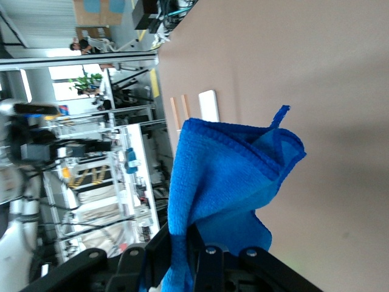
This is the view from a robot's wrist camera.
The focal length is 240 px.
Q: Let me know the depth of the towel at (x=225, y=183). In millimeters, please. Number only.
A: 132
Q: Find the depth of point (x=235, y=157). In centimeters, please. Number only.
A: 12.8
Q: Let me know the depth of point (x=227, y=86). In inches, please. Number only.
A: 30.4
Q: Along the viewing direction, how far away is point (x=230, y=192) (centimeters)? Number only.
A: 13.2
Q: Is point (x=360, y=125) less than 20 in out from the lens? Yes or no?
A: Yes
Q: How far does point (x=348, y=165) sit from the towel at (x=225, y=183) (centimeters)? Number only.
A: 41.7
